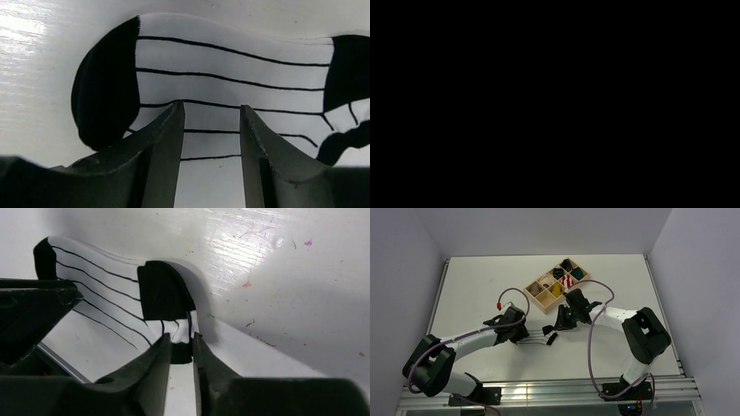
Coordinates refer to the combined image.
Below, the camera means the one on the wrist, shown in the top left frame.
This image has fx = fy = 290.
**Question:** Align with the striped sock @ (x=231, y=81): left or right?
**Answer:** right

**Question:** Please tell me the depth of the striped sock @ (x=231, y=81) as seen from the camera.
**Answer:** 169 mm

